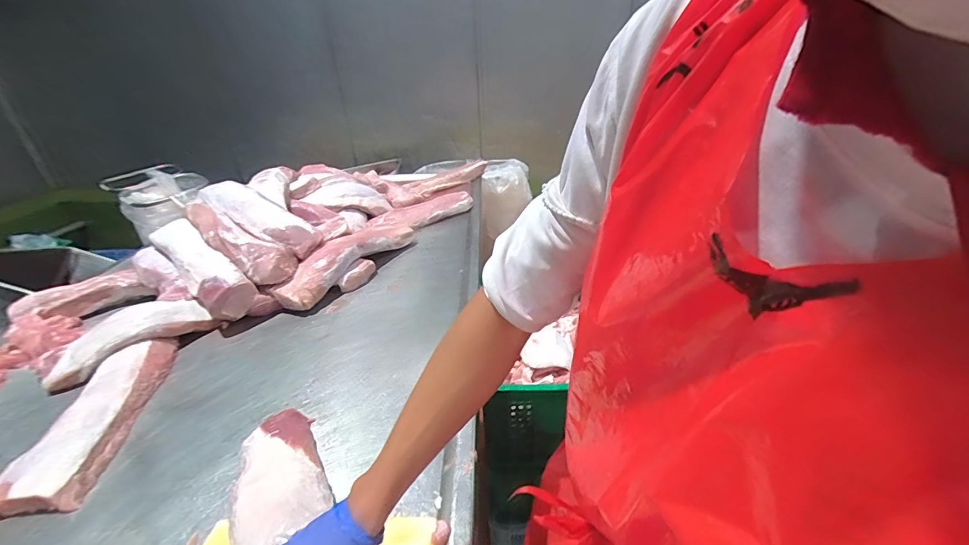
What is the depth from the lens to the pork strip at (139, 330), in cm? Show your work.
Edge pixels: (42, 383), (209, 313)
Real size across the line of sight ≈ 40.4 cm
Size in the image = sqrt((209 - 42)^2 + (383 - 313)^2) = 181 px
Focal length ≈ 410 px
Depth = focal length * real size / size in the image = 410 * 40.4 / 181 = 91.5 cm
